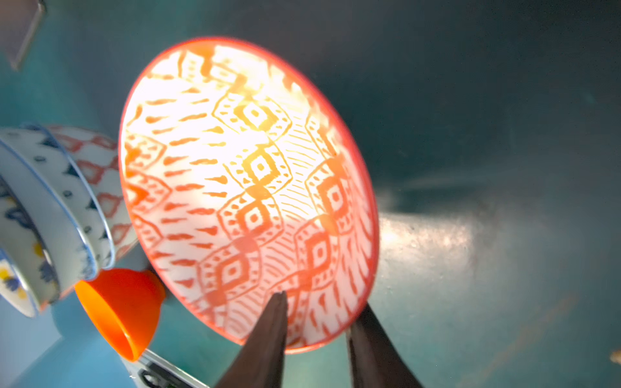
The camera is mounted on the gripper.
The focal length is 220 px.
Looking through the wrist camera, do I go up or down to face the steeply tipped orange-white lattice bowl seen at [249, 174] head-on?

up

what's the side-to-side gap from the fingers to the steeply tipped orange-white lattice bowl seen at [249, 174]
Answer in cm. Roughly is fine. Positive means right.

-4

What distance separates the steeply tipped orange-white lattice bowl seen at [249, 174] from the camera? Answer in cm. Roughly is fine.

11

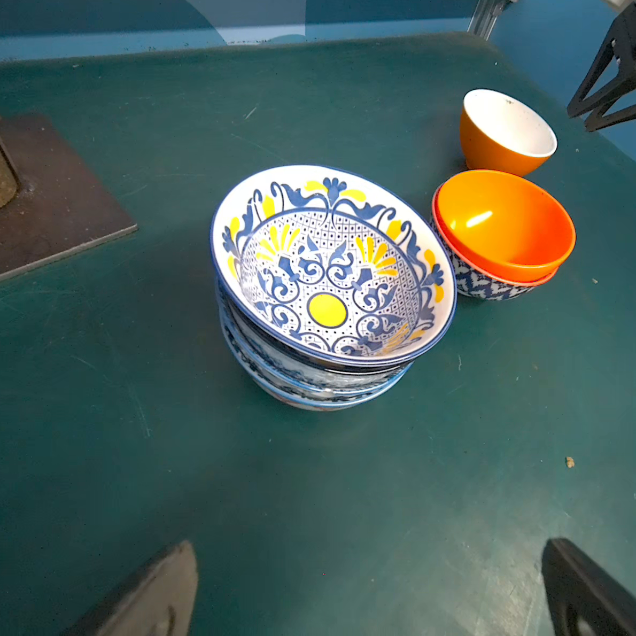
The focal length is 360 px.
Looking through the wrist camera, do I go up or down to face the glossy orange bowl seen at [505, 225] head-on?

up

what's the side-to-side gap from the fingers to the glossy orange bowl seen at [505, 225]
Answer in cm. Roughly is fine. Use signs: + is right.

+12

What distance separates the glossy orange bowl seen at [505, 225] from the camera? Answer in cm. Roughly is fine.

32

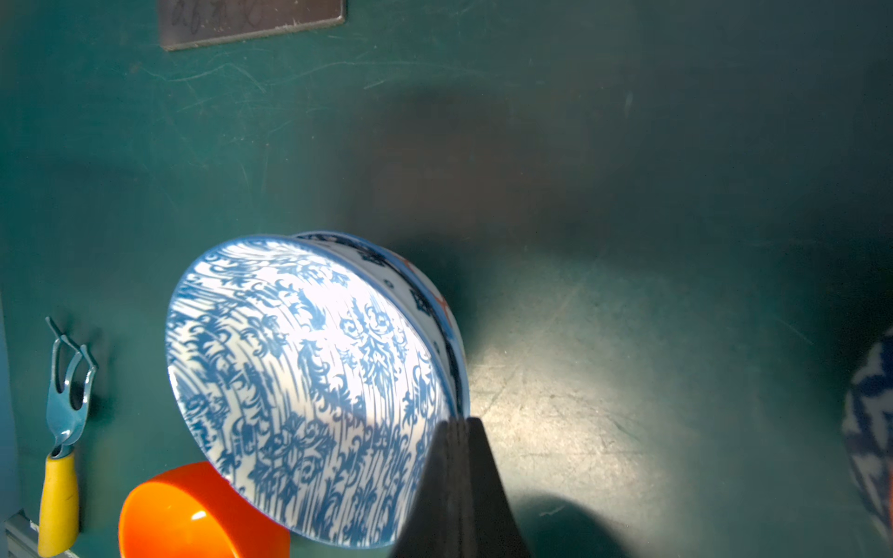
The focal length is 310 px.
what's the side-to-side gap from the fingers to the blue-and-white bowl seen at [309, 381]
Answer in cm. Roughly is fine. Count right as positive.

-7

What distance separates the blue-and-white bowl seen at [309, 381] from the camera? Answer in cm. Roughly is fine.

15

